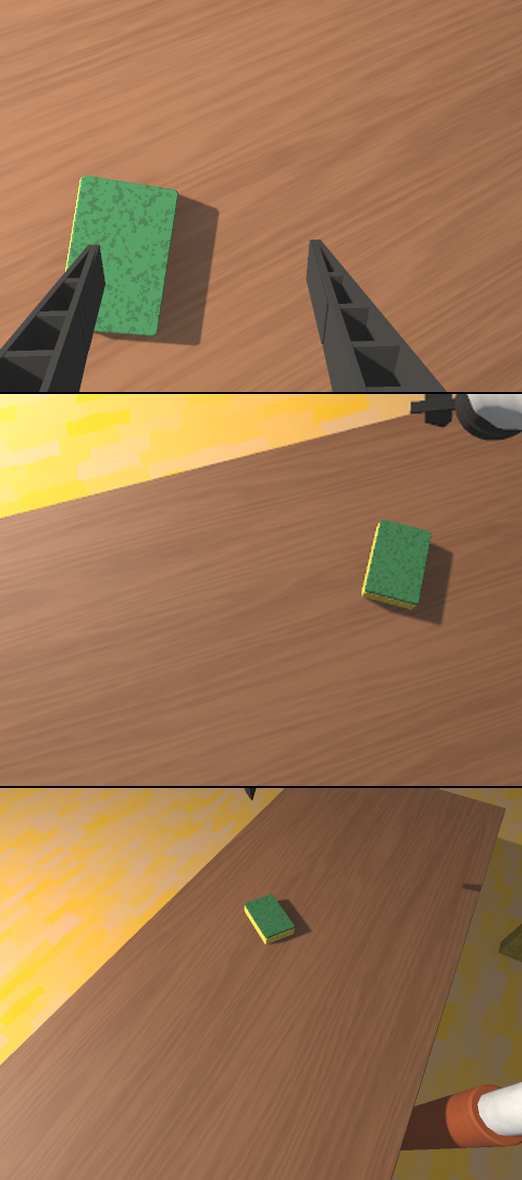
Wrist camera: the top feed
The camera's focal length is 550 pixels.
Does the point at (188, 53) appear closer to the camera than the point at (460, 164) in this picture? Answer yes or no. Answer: Yes.
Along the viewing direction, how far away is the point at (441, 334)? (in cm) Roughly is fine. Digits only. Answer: 52
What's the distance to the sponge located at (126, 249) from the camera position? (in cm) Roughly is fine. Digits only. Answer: 40
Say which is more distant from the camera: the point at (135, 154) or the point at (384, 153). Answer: point at (384, 153)
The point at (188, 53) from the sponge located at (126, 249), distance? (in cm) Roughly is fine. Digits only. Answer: 16
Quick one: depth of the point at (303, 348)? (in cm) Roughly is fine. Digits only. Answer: 47
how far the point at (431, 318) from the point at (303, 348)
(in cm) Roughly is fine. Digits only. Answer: 13
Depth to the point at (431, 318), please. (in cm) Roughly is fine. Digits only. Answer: 52
